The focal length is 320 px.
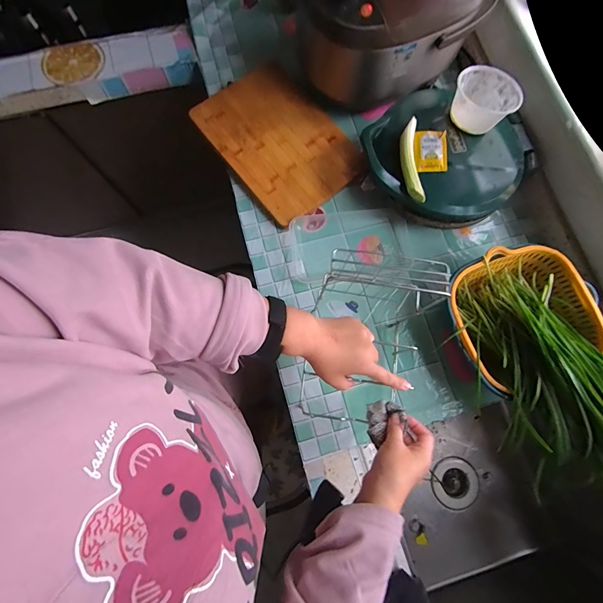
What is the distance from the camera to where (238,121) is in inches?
27.71

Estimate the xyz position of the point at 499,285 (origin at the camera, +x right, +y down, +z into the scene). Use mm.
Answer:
(343, -28, 559)

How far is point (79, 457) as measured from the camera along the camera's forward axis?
0.174m

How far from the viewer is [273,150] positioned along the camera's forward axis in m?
0.693

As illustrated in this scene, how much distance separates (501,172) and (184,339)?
612mm

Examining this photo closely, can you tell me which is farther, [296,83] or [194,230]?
[194,230]

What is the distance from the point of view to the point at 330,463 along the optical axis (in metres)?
0.579

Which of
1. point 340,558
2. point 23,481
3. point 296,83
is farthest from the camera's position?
point 296,83

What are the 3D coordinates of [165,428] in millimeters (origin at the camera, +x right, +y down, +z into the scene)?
(-93, 87, 222)

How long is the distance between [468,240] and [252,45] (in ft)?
2.234

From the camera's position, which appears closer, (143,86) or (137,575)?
(137,575)

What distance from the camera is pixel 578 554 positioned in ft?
2.014

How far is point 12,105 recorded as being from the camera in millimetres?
781

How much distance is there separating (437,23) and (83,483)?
0.763 metres

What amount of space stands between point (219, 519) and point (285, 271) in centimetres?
48.5

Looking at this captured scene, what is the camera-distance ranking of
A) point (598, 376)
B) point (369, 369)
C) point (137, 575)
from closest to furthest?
point (137, 575) → point (369, 369) → point (598, 376)

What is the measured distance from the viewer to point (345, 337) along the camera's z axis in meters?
0.430

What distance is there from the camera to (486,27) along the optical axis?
2.216ft

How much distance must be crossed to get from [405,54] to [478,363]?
21.79 inches

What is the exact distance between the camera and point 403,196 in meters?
0.592

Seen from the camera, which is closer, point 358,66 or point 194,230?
point 358,66

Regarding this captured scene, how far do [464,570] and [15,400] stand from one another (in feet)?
3.034

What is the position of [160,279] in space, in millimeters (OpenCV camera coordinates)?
(-130, -20, 298)
